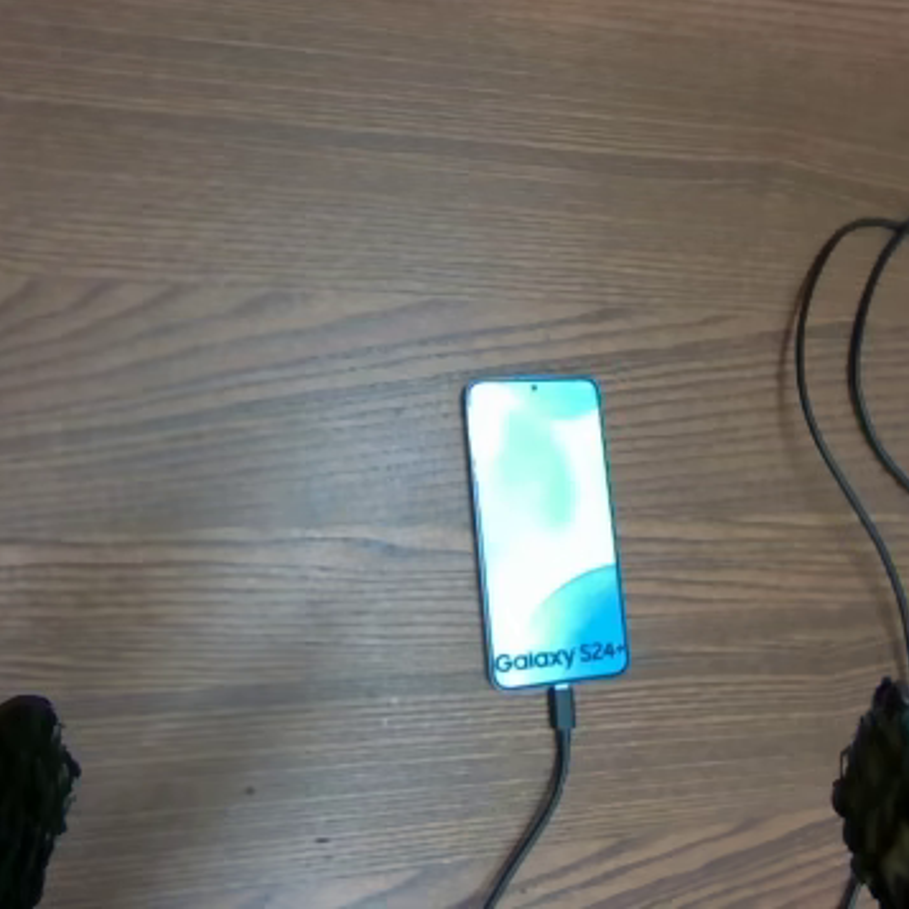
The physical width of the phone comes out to 7.5 cm.
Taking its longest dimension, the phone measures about 15.7 cm.
